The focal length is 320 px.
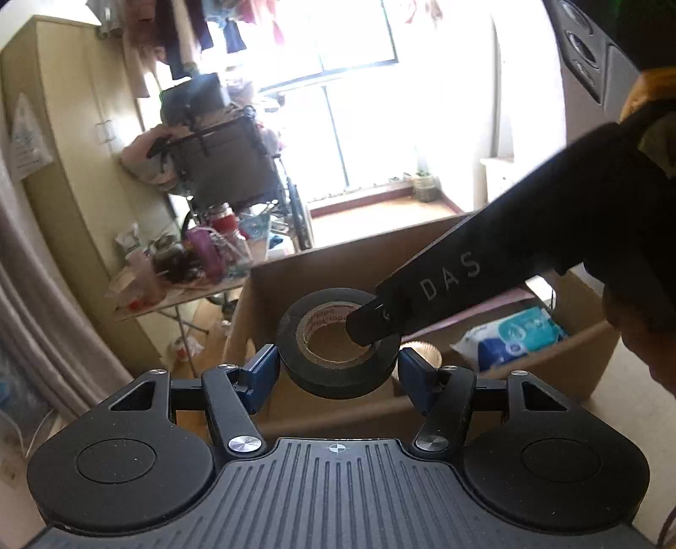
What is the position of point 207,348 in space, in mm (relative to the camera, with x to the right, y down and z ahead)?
(-607, 300, 1356)

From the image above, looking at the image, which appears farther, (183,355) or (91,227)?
(183,355)

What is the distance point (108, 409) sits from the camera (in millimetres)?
64

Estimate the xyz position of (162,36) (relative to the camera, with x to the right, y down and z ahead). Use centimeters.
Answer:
(-76.8, -106.5, 90.8)

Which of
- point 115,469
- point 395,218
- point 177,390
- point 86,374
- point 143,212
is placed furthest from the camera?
point 395,218

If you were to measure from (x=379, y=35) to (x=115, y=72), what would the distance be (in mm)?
1552

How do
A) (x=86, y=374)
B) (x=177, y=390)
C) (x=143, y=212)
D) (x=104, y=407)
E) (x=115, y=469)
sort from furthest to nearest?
1. (x=143, y=212)
2. (x=86, y=374)
3. (x=177, y=390)
4. (x=104, y=407)
5. (x=115, y=469)

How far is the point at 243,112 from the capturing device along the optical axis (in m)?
1.09

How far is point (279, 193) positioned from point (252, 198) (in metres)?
0.14

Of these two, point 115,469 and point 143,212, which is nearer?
point 115,469

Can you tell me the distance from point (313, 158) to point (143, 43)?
54.36 inches

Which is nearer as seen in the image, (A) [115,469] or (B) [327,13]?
(A) [115,469]

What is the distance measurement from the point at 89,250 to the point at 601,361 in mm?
1371

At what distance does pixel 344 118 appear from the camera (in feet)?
6.39

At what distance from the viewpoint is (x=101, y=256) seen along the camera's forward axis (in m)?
0.93

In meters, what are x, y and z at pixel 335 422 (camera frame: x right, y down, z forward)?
(-0.003, 0.093, 0.199)

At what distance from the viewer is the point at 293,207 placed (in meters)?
1.41

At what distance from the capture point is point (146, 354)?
1.17m

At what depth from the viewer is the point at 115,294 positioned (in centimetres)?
87.3

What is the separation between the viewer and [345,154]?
2.09 meters

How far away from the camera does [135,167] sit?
1.10 metres

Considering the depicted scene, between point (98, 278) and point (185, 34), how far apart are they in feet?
3.42

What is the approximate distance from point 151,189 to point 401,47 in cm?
169.1
